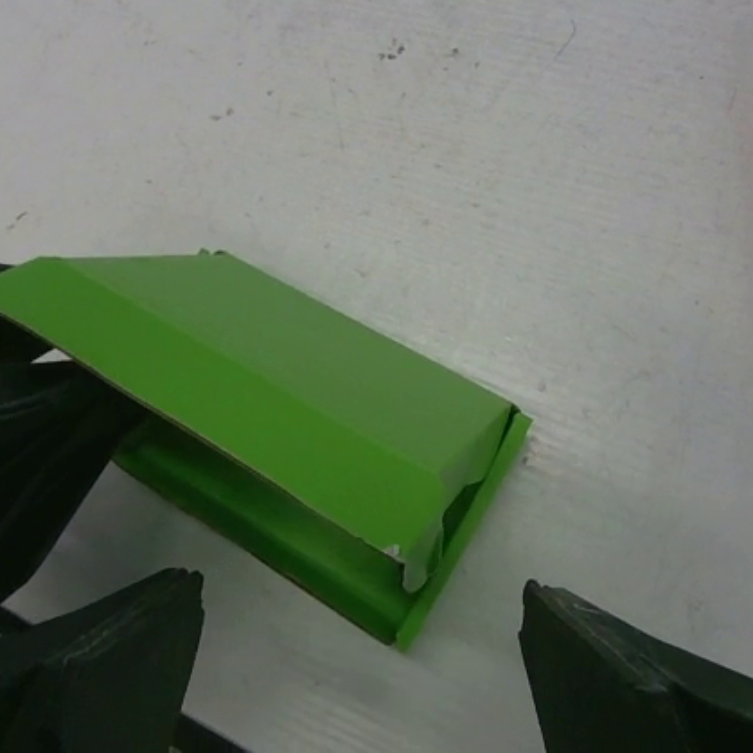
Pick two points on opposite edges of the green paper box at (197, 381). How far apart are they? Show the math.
Actual size ≈ 15.9 cm
Edge pixels: (5, 273), (470, 535)
Size in the image = √((470 - 5)² + (535 - 273)²) = 534 px
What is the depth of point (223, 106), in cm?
30.8
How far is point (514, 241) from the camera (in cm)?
26.1
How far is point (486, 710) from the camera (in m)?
0.216
